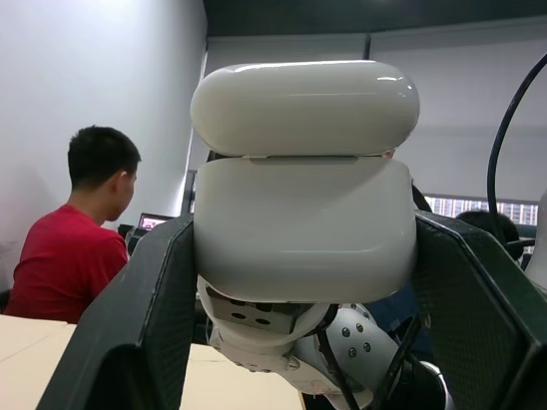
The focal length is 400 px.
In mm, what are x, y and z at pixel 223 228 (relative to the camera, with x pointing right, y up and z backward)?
(-11, -5, -89)

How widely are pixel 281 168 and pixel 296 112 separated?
1.5 cm

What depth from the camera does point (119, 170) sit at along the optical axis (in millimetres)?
1050

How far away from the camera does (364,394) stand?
246 mm

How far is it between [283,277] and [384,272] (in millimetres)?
22

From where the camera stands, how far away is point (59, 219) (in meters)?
0.97

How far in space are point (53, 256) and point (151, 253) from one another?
0.98m

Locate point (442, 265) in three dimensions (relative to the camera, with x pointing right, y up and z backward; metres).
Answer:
(0.034, -0.012, -0.081)

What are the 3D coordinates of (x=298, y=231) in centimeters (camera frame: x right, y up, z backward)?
(0.6, -0.6, -8.8)

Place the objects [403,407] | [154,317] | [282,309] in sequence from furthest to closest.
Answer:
[403,407] → [282,309] → [154,317]

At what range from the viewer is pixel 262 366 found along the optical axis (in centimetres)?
22.3

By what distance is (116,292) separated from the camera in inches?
2.57

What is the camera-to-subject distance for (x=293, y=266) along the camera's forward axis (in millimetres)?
87

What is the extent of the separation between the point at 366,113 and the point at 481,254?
35 millimetres

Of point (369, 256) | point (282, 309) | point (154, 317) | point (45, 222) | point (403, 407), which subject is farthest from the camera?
point (45, 222)

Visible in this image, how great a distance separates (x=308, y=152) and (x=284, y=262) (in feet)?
0.08

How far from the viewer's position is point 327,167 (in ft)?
0.30

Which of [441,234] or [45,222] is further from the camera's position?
[45,222]

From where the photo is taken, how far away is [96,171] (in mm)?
1021

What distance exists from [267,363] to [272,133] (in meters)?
0.17

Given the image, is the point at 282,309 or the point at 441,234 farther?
the point at 282,309

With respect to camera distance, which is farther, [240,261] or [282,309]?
[282,309]

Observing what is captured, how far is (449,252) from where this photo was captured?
7.9 cm
